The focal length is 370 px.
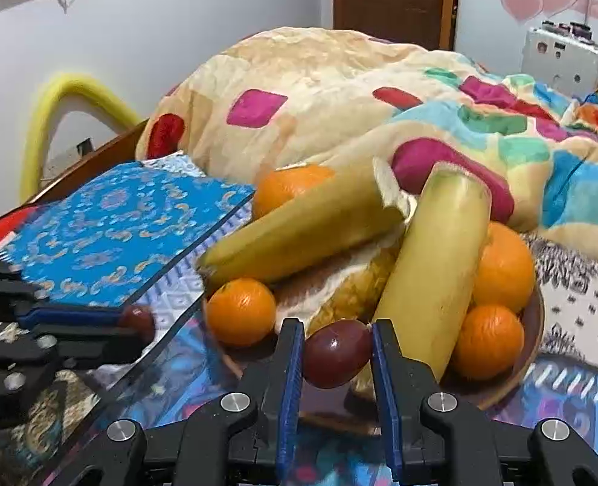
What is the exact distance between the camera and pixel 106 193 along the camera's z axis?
0.351 metres

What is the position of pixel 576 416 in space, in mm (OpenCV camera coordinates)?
(140, 90, 137)

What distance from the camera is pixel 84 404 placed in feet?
0.540

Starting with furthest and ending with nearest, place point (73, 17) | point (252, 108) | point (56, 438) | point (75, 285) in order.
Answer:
point (73, 17) > point (252, 108) > point (75, 285) > point (56, 438)

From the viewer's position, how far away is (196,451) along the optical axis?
0.063 meters

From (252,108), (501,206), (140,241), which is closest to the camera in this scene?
(140,241)

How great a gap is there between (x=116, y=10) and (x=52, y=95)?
0.417 metres

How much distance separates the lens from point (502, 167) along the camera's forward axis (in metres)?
0.421

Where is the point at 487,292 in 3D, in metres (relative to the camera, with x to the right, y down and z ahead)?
(0.090, 0.024, 0.163)

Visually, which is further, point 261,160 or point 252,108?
point 252,108

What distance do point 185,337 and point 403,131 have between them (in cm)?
34.9

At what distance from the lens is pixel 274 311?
0.559 ft

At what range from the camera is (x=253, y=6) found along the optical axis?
1.776 metres

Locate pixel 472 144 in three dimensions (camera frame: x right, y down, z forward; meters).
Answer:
(0.230, -0.133, 0.451)

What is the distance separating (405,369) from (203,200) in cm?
27.1

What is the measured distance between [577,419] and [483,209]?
0.402 ft

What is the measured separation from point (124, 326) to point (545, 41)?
1.718 m

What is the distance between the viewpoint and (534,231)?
0.390m

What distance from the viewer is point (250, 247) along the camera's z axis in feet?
0.587

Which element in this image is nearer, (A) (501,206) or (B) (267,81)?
(A) (501,206)

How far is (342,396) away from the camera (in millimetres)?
157

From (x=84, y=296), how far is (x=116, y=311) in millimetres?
98

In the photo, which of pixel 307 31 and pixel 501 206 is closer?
pixel 501 206
